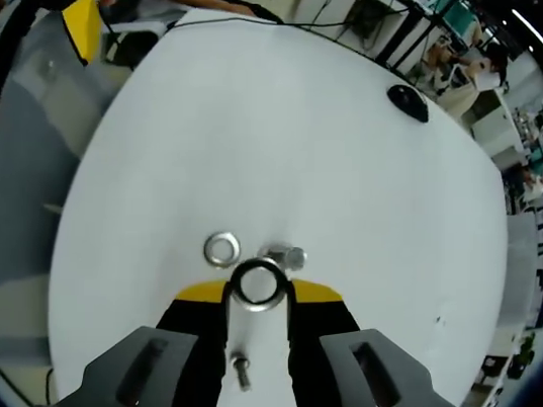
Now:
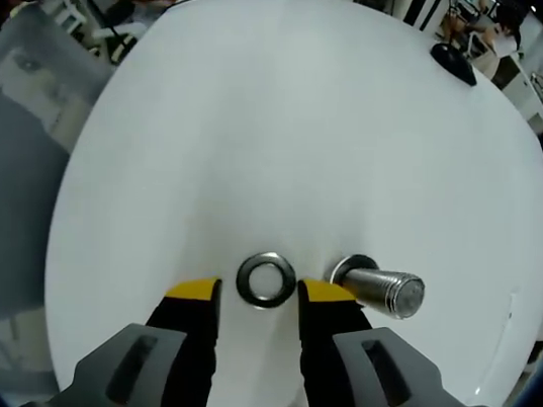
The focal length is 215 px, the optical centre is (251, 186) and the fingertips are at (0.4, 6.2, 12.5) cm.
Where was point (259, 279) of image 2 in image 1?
[217, 250]
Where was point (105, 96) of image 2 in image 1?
[116, 109]
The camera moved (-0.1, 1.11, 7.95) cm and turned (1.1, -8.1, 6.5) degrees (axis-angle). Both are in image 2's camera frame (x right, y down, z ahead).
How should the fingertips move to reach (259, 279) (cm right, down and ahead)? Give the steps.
In image 1: (217, 250)
Lens distortion: too large to triangulate
Estimated depth: about 12.0 cm
Right of the camera: about 0.5 cm
Down from the camera: about 5.6 cm
Offset = (right, down, depth) - fingertips = (0.5, 5.6, 12.0) - (0.4, 6.2, 12.5) = (0.1, -0.6, -0.5) cm
Is that point where the fingertips would close? yes
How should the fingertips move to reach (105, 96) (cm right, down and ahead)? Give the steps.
In image 1: (116, 109)
Lens distortion: large, but it has little effect on this depth
With the camera's turn undone = (116, 109) rotated by (-1.1, 8.1, -6.5) degrees = (149, 132)
Shift in x = 149 - 105 = 44 px
Pixels from centre = 149 - 251 = -102 px
Depth = (focal length * move right - pixels from centre * move ahead) / shift = (215 * (-0.1) - (-102) * 7.95) / 44 = (-21.5 - (-810.9)) / 44 = 789.4 / 44 = 17.9 cm
Right of the camera: about -16.0 cm
Down from the camera: about -9.8 cm
Offset = (right, down, depth) - fingertips = (-16.0, -9.8, 17.9) - (0.4, 6.2, 12.5) = (-16.4, -16.0, 5.4) cm
Is that point where the fingertips would close? no
